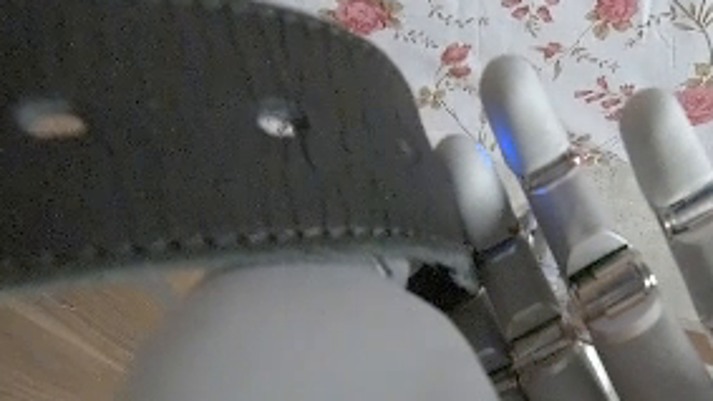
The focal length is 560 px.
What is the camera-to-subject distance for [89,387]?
0.530 meters

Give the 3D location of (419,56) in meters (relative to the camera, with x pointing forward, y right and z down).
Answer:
(0.736, 0.085, -0.159)

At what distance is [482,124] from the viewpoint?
2.730 feet

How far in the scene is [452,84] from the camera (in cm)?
76.7

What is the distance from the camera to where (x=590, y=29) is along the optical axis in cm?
65.1

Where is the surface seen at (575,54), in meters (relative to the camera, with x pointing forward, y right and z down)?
(0.688, 0.272, -0.164)

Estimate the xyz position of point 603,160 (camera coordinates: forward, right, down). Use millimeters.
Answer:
(860, 395, -62)

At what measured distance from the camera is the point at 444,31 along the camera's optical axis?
27.30 inches

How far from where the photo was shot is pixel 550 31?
0.665 metres

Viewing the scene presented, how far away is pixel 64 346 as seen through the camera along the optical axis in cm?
50.0

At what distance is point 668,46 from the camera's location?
25.56 inches

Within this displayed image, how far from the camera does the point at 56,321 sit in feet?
1.607
